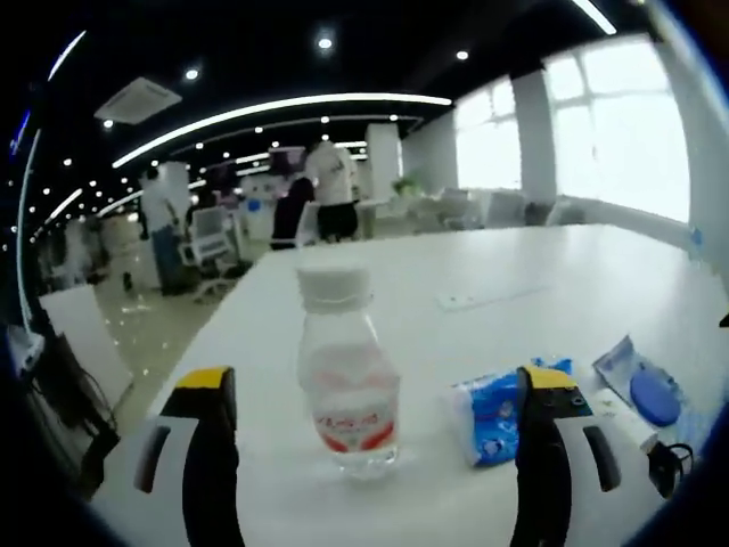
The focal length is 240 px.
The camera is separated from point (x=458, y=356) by 0.9 feet.
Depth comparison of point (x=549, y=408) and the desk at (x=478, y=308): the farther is the desk at (x=478, y=308).
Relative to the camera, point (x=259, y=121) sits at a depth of 12.6 feet.
